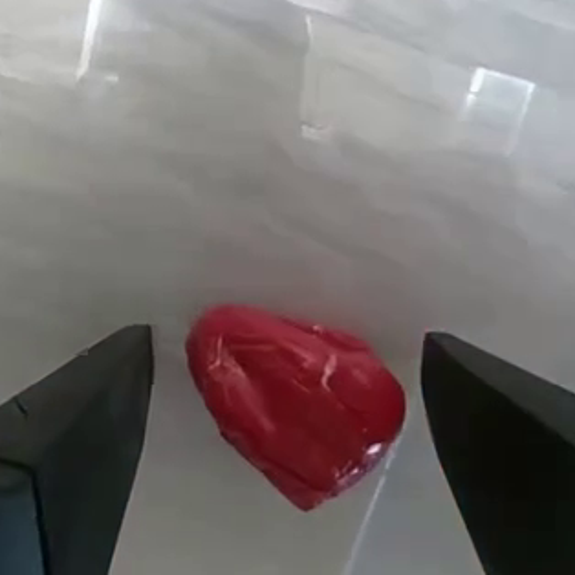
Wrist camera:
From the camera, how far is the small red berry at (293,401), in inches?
about 3.8 in

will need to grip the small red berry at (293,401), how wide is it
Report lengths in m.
about 0.037 m

